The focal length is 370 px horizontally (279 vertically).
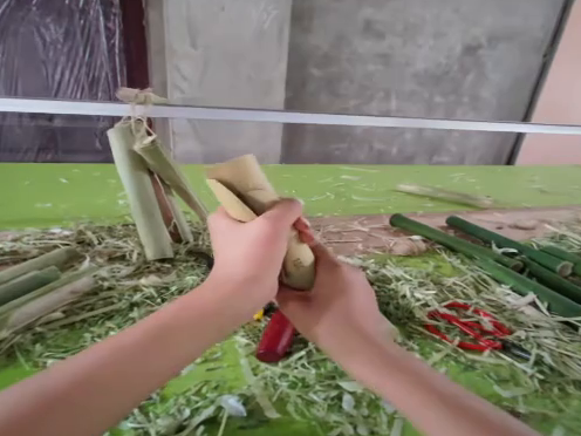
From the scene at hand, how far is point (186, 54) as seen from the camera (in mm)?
1458

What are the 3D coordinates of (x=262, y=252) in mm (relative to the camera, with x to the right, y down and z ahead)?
(-18, 30, 246)

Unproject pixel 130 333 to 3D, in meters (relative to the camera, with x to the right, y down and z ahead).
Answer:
(-0.091, 0.087, 0.223)

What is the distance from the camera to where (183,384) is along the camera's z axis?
1.080 feet

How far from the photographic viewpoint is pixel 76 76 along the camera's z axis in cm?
177.3

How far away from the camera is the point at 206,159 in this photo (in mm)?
1783

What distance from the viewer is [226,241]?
0.845 feet

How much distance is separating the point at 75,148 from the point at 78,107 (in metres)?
1.613

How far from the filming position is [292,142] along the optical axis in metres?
2.354

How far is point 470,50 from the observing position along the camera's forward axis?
2.432 m

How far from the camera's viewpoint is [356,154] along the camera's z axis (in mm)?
2533

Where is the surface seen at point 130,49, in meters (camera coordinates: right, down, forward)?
(-0.751, -1.054, 1.718)

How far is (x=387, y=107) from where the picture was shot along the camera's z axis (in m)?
2.398
